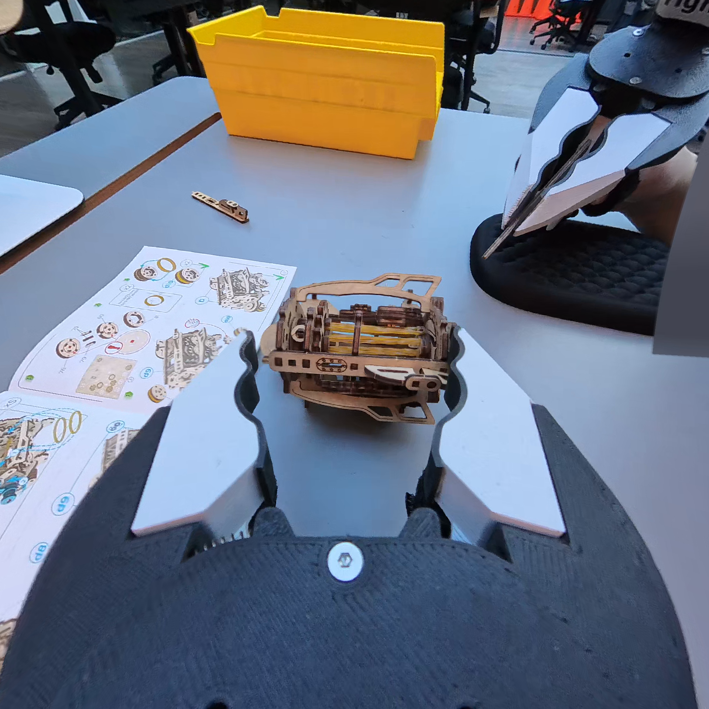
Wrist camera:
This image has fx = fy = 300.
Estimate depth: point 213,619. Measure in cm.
Looks like 4.4 centimeters.
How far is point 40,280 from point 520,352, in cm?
The distance is about 38.4 centimeters.
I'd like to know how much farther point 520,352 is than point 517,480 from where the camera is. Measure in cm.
It's 15.4 centimeters farther away.
